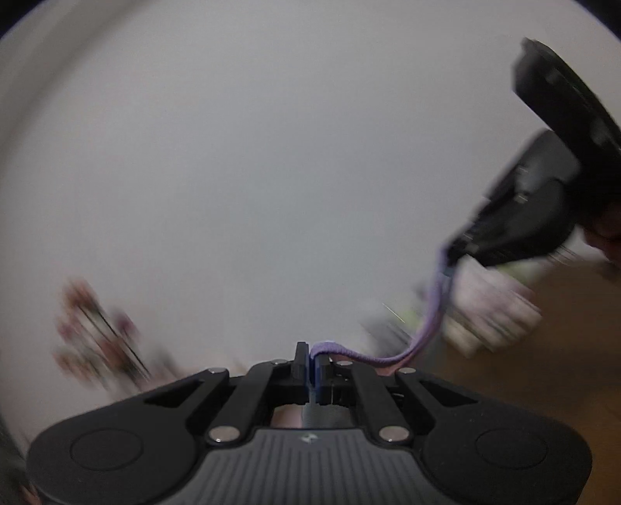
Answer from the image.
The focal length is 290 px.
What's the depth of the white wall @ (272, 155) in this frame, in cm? That's 74.4 cm.
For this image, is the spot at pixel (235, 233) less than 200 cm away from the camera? Yes.
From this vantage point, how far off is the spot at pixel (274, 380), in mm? Estimated at 101 mm.
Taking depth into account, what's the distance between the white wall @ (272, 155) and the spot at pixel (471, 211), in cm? I get 57.7 cm.
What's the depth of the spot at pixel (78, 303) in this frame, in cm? 67.1 cm, roughly.
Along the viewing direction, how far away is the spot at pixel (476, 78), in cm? It's roughly 63.8 cm from the lens.
